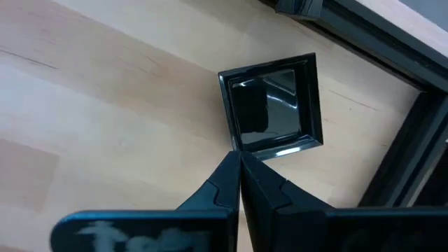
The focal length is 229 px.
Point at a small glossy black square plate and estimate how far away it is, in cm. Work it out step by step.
Pixel: (272, 105)
Edges: (266, 63), (285, 154)
Apparent span = √((285 - 266)² + (154 - 63)²) = 93 px
Real span ≈ 6.3 cm
Distance from the camera = focal length × real span / apparent span = 229 × 6.3 / 93 = 15.5 cm
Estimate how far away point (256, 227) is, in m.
0.077
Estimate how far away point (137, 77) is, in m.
0.141
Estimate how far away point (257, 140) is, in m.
0.161
